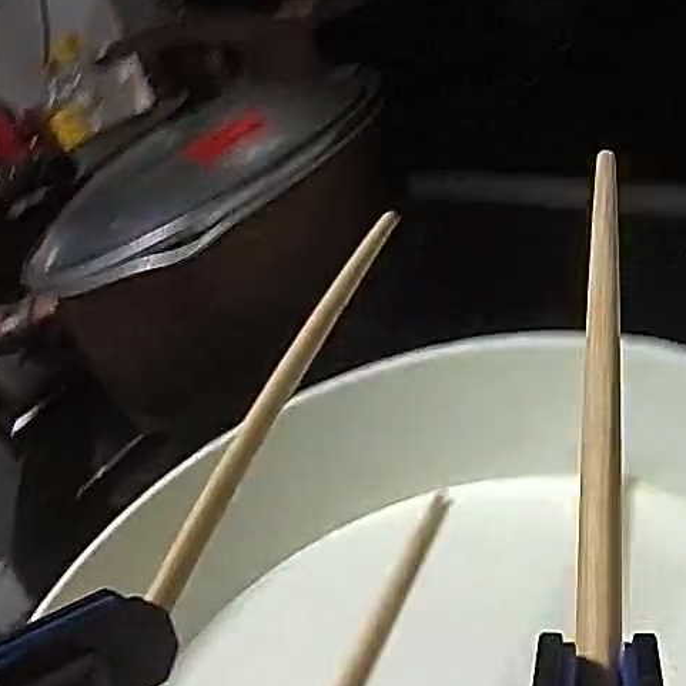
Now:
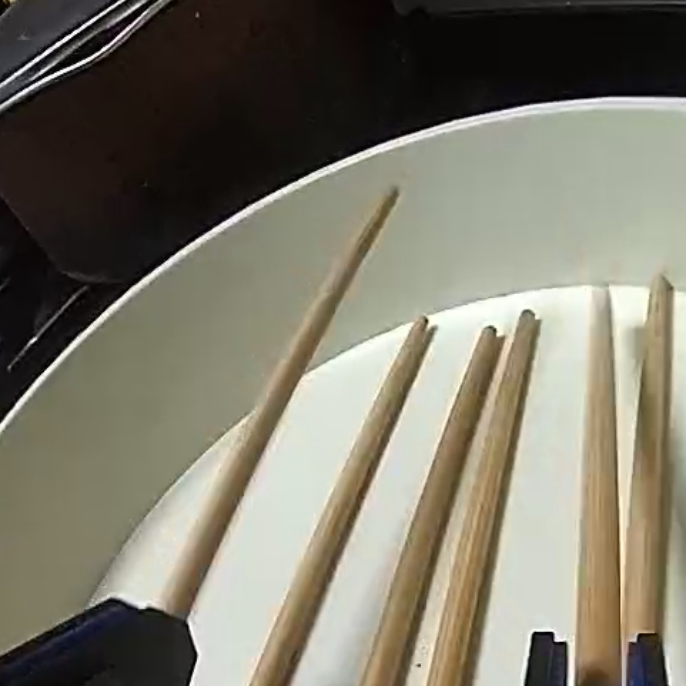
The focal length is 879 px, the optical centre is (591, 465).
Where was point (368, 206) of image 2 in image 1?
[396, 401]
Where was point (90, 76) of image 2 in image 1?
[174, 269]
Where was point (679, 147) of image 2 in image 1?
[637, 379]
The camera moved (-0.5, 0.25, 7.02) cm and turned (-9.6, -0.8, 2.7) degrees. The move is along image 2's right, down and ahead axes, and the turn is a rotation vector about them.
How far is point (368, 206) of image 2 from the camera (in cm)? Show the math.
Same point in image 1: (396, 401)
Lens distortion: too large to triangulate
Depth ≈ 24.3 cm
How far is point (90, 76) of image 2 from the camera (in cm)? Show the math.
Same point in image 1: (174, 269)
Lens distortion: too large to triangulate
Depth ≈ 22.2 cm
